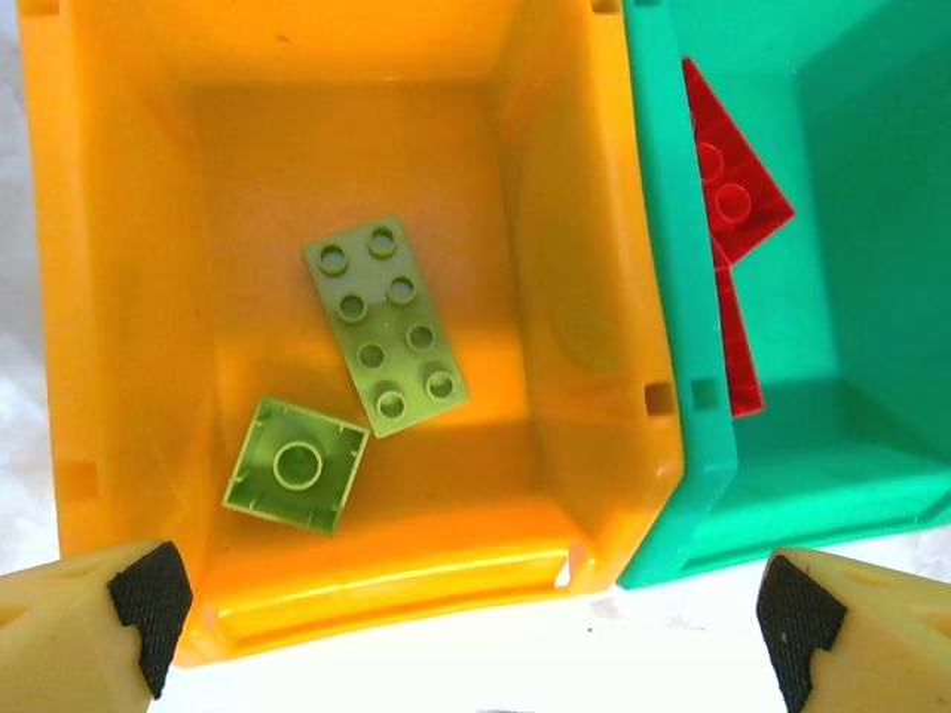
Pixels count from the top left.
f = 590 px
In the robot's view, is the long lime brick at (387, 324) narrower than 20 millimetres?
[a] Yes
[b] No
[b] No
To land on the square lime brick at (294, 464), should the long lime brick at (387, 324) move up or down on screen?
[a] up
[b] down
[b] down
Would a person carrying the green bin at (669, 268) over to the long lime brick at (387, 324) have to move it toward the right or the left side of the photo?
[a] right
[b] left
[b] left
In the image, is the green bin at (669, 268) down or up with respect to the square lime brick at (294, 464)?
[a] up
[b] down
[a] up
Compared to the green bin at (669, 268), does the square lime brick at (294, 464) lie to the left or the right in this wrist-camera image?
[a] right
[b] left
[b] left
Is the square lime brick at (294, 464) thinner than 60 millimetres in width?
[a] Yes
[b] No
[a] Yes
